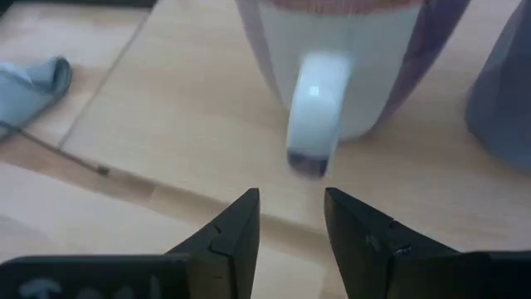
For someone facing the lens head-on, which arm, left or right, would have to reach across their body to touch the grey wedge-shaped cloth at (34, 85)? Left.
For someone facing the lens head-on, which arm, left or right, could reach the grey wedge-shaped cloth at (34, 85) without crossing their body? Right.
If the image were mirrored left to right before planning, on which side, left or right, would the lilac mug at (347, 51) appear? Left.
